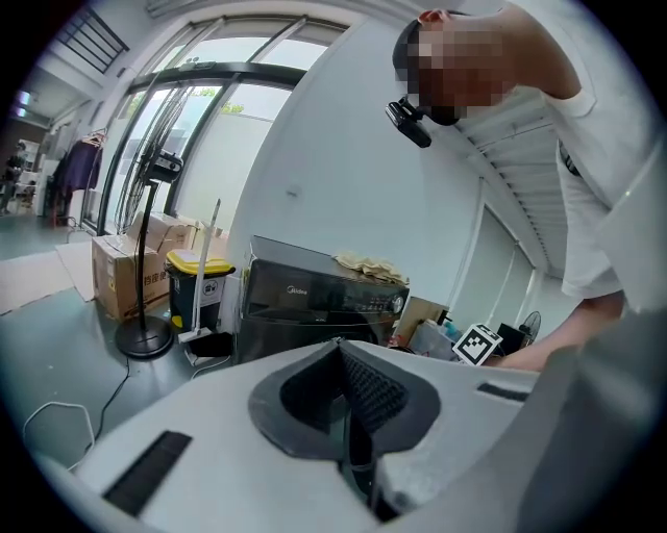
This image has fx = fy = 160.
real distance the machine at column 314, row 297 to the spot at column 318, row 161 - 118.0 cm
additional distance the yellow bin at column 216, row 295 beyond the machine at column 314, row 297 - 58.4 cm
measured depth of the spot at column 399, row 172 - 125.8 cm
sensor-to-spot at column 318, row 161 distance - 113.1 cm
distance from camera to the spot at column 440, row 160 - 130.7 cm
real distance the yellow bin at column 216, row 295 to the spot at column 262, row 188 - 86.9 cm
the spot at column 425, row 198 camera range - 134.7 cm
